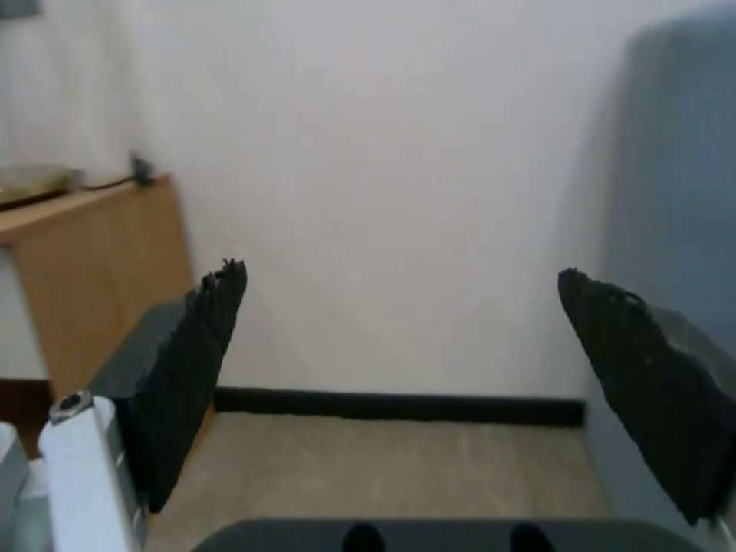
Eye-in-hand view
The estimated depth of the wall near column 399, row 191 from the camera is 722 millimetres.
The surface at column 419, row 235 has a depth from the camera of 740 millimetres.
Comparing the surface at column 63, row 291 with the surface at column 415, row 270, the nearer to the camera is the surface at column 63, row 291.
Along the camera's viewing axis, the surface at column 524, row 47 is 620 millimetres out.
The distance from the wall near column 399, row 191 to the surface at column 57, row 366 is 580 millimetres.
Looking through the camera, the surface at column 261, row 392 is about 896 millimetres away.
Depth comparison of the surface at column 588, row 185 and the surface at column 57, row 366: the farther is the surface at column 588, row 185.
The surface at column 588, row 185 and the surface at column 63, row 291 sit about 855 millimetres from each other.
